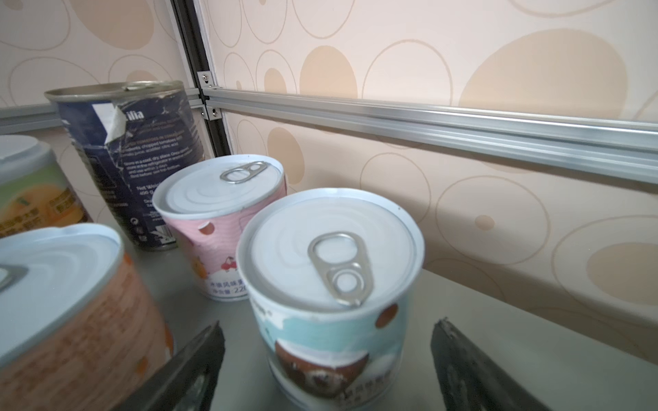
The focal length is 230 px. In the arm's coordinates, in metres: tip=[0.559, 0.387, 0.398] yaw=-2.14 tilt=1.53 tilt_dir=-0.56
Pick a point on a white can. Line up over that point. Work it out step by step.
White can: at (332, 246)
Going straight down, the gripper lands at: (326, 334)
Gap right in the image ≈ 0.003 m
Gap up in the image ≈ 0.015 m
Image right, in the arm's axes = (cos(yaw), sin(yaw)) = (cos(-2.14), sin(-2.14)) = (-0.539, -0.842)
Image up, in the arm's axes = (-sin(yaw), cos(yaw)) = (0.842, -0.539)
Move = gap right × image right + gap up × image up = 0.003 × (-0.539, -0.842) + 0.015 × (0.842, -0.539) = (0.011, -0.011) m
New position = tip + move = (0.559, 0.387) + (0.011, -0.011) = (0.570, 0.376) m
Distance to move = √(0.011² + (-0.011)²) = 0.016 m
Lined up before the move (within 0.02 m)? 0.016 < 0.02, so yes
